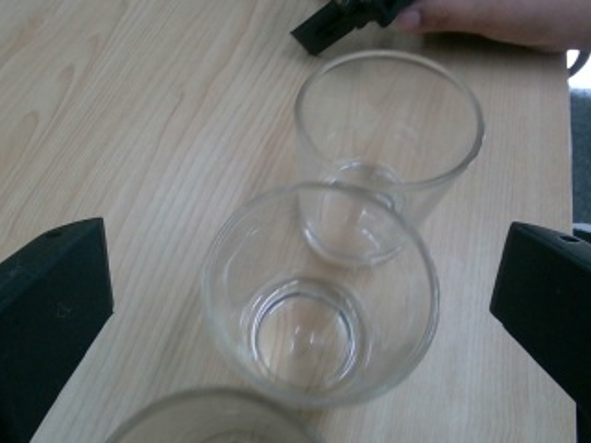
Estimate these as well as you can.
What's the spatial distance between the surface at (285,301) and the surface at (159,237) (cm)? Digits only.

8.1

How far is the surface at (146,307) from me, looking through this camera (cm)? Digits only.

20.4

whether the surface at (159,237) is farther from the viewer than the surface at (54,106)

No

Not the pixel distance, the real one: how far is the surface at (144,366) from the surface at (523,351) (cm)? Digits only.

18.4

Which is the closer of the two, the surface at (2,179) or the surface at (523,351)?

surface at (523,351)

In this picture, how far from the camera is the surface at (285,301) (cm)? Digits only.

20.5

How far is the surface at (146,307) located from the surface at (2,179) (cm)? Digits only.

13.4

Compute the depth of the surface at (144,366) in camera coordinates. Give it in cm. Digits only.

19.0

